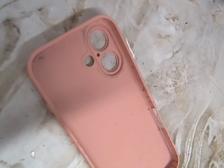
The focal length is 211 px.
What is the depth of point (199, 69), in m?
0.23
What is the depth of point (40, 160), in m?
0.15
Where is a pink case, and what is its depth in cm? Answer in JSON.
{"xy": [107, 116], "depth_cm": 17.7}
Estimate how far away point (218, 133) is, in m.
0.25
